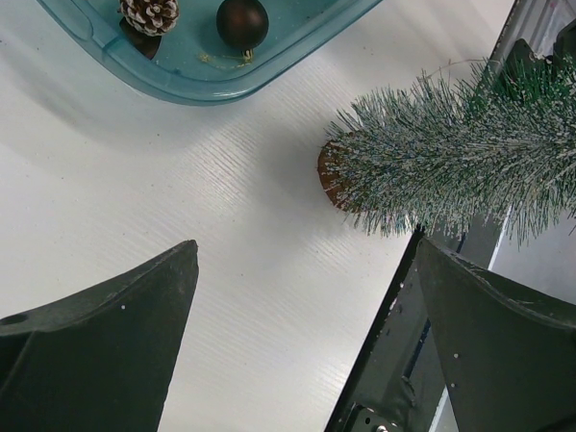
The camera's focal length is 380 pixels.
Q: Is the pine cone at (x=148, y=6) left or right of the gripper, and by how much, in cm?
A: About 12.7cm to the left.
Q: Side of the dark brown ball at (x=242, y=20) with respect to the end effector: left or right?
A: Left.
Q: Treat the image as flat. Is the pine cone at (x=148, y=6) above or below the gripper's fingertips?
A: The pine cone at (x=148, y=6) appears above the gripper's fingertips in the image.
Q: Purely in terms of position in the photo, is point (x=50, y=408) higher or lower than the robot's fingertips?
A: In the photo, point (x=50, y=408) appears lower than the robot's fingertips.
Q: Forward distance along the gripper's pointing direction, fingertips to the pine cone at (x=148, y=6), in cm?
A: Still 23.1cm.
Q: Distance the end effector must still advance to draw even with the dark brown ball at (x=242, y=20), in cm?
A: That'd be 25.2cm.
